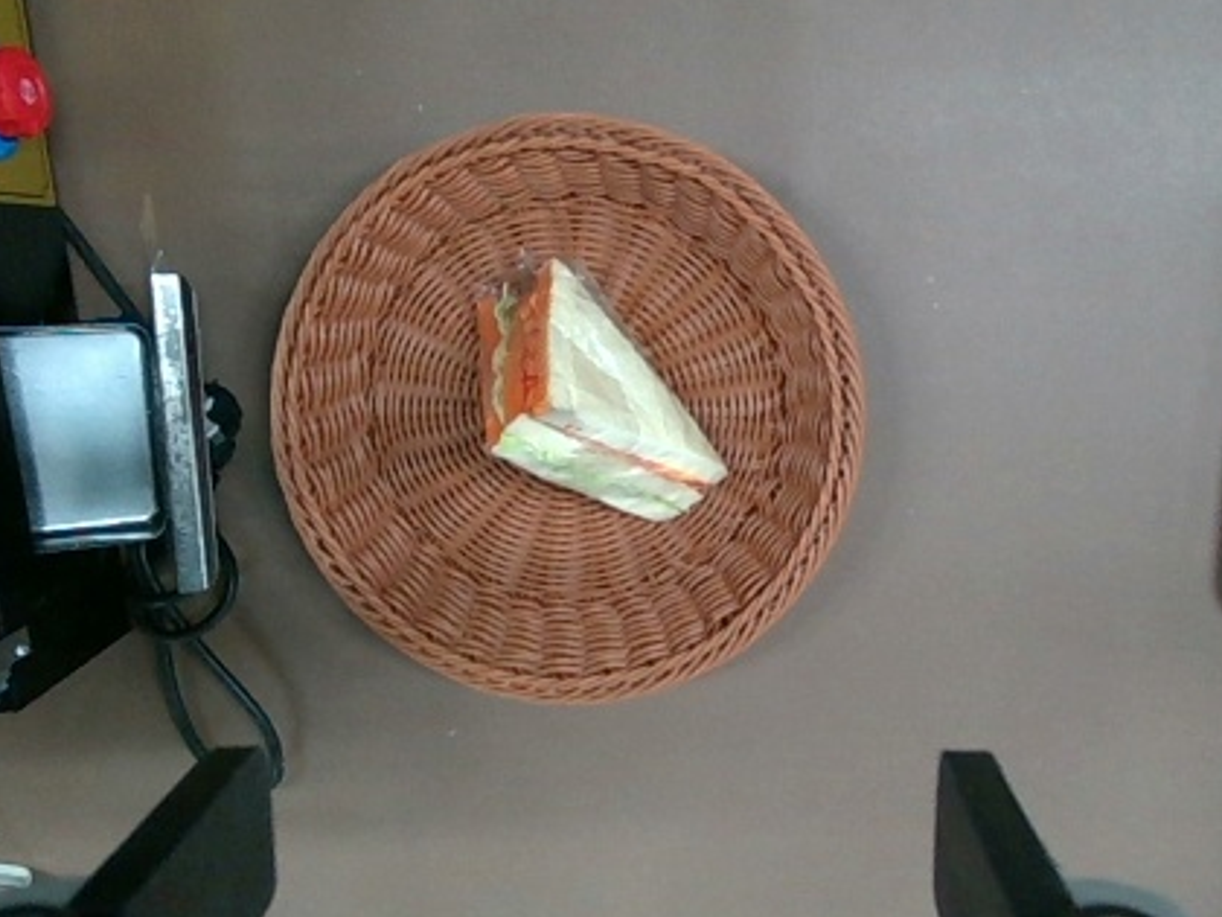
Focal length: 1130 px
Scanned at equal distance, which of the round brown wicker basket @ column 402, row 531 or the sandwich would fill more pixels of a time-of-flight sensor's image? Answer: the round brown wicker basket
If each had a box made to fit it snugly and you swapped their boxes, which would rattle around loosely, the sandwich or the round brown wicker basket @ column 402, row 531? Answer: the sandwich
